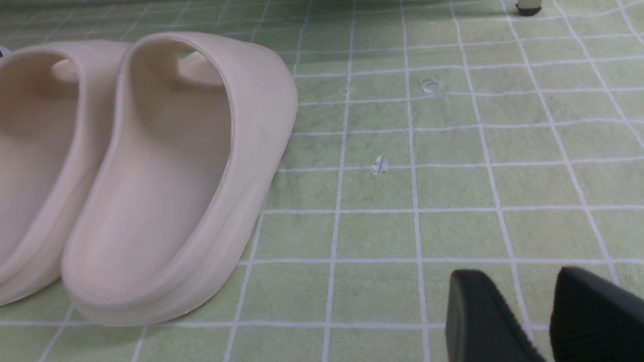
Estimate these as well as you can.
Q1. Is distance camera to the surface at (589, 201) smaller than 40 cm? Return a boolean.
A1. True

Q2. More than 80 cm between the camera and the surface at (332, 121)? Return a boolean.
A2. False

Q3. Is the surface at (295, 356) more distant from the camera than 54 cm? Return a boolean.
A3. False

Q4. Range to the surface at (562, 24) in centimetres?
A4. ~45 cm

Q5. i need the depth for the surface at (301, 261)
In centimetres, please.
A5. ~30 cm

